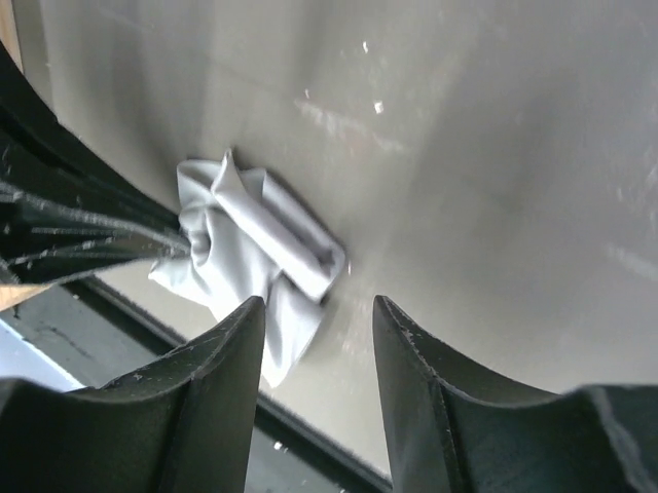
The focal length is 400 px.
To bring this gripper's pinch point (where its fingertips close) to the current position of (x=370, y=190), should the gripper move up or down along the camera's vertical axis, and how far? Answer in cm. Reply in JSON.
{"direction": "up", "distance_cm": 4.4}

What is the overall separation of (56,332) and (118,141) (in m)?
0.239

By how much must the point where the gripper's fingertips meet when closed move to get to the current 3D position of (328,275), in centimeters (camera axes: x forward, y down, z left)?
(3.3, -0.8, -0.3)

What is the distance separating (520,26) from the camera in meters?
0.117

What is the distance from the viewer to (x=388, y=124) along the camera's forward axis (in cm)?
14.8

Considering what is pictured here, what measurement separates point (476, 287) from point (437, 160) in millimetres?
53

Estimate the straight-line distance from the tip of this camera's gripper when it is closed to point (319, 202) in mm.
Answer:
50

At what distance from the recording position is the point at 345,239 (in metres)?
0.179

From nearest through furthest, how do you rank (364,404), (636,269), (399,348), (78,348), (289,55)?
1. (399,348)
2. (636,269)
3. (289,55)
4. (364,404)
5. (78,348)

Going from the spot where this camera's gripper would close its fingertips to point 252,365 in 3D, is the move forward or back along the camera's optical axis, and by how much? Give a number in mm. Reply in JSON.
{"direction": "back", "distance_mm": 31}

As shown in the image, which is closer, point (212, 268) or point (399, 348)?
point (399, 348)

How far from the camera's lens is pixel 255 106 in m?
0.171

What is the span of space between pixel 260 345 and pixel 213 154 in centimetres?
10.4

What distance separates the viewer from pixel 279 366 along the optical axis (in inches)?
7.78

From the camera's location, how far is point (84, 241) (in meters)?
0.180

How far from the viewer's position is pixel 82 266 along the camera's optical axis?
194mm

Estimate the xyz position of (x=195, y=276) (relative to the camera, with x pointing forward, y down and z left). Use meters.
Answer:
(0.211, 0.014, 0.070)

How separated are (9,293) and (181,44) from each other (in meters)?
0.303

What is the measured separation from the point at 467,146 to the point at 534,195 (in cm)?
2.8

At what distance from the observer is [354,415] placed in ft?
0.747

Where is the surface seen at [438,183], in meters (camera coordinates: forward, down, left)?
(0.148, -0.025, -0.040)

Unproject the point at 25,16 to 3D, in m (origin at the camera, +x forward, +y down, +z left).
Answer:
(0.213, -0.124, 0.162)

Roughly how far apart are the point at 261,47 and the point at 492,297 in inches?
5.28

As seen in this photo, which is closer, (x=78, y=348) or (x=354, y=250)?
(x=354, y=250)

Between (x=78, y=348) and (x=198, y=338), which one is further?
(x=78, y=348)

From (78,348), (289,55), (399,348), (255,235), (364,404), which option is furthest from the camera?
(78,348)

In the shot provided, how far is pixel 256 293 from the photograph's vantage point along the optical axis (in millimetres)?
192
